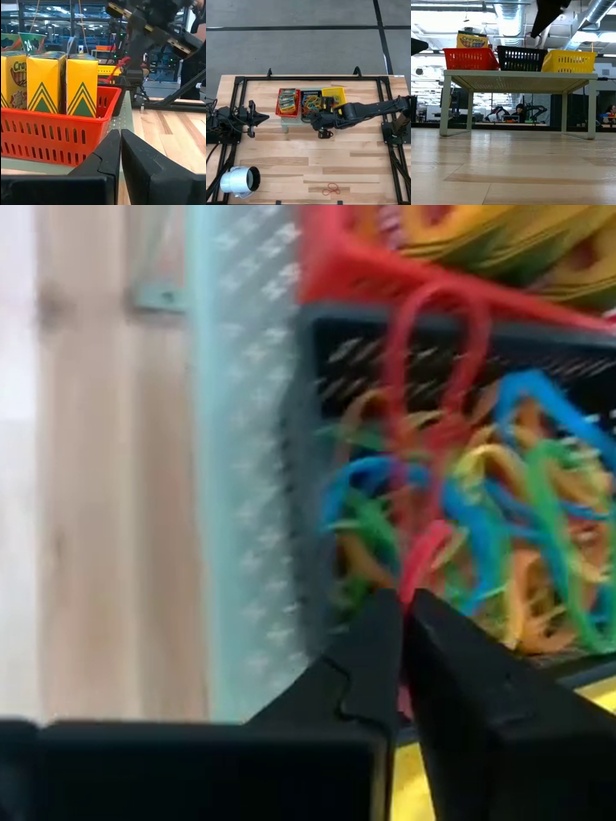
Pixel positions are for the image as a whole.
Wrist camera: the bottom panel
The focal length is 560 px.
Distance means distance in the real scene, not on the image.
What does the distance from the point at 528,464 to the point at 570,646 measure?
67mm

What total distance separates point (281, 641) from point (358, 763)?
0.151 metres

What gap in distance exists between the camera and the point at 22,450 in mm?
290

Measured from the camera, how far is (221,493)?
184mm

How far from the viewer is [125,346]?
0.318 m

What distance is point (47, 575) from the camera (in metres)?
0.285

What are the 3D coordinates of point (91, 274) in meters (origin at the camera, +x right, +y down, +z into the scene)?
(-0.119, -0.132, 0.316)

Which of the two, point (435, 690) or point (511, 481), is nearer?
point (435, 690)

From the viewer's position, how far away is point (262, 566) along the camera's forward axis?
18.5cm

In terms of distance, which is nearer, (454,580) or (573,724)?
(573,724)

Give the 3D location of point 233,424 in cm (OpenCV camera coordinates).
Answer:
(-2.5, -2.9, 18.9)

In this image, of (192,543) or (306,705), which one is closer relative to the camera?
(306,705)

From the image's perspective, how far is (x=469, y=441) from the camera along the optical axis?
0.185 meters

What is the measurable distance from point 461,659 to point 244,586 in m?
0.116

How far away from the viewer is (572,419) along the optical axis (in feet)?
0.668

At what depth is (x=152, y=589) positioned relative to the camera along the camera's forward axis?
30.3 cm

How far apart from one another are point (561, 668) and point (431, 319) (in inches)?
4.73
